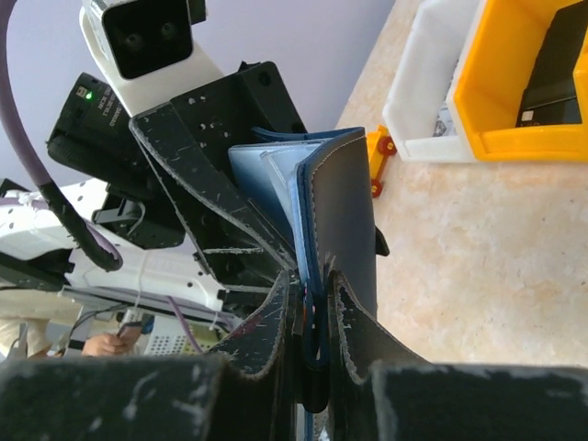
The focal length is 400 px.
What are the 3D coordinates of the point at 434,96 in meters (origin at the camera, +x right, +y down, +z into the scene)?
(0.169, -0.150, 0.466)

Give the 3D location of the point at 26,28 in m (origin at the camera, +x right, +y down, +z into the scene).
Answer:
(-0.419, -0.303, 0.656)

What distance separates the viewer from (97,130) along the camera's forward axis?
0.845 ft

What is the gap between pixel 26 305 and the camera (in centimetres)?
81.9

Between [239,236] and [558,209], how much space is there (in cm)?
26.6

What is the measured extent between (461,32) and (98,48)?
0.401 metres

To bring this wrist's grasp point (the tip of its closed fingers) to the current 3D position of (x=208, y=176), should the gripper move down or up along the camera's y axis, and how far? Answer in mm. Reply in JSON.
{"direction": "up", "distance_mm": 42}

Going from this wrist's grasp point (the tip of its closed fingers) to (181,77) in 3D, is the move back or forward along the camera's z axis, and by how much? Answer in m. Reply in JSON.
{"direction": "forward", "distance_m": 0.066}

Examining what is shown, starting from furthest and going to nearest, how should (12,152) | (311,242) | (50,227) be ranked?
(12,152) > (50,227) > (311,242)

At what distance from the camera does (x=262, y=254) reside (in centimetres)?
19.1

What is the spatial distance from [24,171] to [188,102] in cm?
68.4

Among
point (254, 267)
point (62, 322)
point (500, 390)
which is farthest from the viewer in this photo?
point (62, 322)

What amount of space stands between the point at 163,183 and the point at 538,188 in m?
0.305

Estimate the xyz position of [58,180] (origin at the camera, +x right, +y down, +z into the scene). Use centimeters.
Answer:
(-42.7, -7.3, 75.5)

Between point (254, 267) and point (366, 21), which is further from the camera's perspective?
point (366, 21)

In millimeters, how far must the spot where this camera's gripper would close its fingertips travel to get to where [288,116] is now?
102

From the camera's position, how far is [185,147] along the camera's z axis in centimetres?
19.3

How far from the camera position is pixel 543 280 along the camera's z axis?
0.300 m

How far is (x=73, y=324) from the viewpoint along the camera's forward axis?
0.842 meters

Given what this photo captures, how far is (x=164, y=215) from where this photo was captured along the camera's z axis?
1.066ft

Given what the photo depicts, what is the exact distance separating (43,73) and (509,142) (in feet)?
2.351

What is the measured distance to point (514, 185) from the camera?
0.354 m

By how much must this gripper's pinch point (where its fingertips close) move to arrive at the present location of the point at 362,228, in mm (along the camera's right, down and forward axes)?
(21, -18, 18)

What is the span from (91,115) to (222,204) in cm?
13.0

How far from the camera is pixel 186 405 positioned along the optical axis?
0.105 ft

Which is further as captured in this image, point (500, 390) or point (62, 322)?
point (62, 322)

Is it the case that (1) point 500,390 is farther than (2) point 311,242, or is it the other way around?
(2) point 311,242
